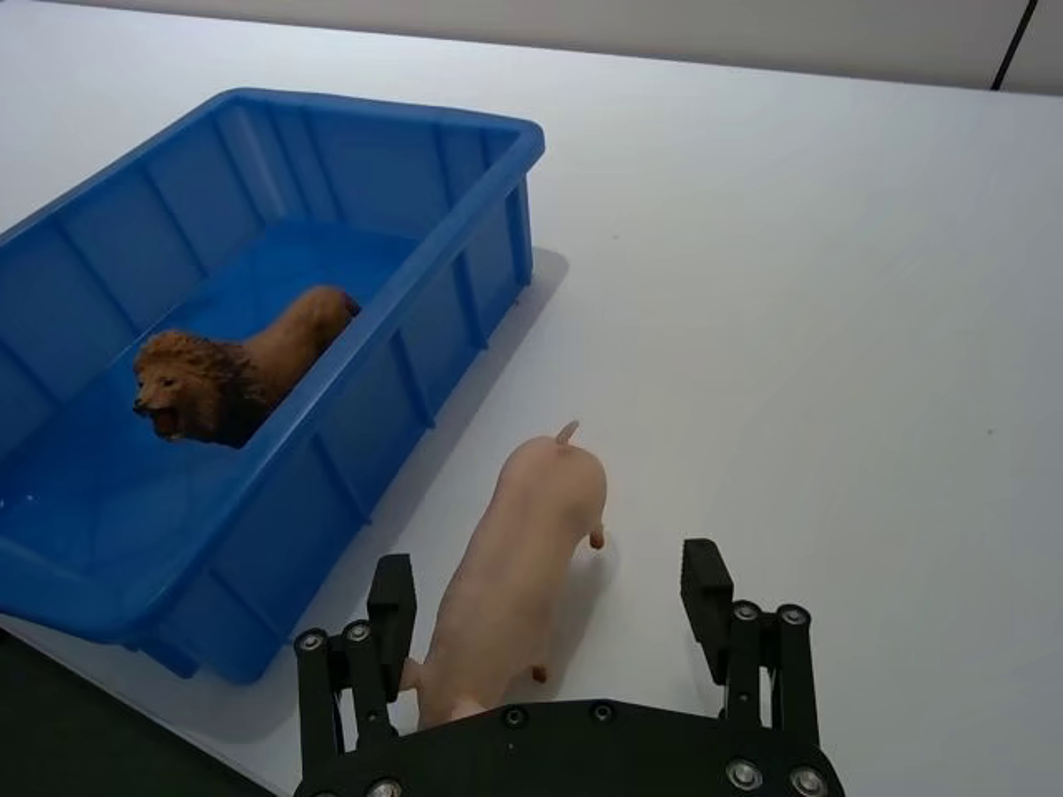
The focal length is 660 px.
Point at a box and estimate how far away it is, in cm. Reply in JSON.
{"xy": [500, 135], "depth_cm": 28.0}
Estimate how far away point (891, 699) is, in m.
0.19
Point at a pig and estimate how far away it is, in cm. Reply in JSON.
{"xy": [512, 573], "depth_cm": 17.5}
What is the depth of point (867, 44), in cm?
41.7
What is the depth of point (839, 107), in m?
0.40
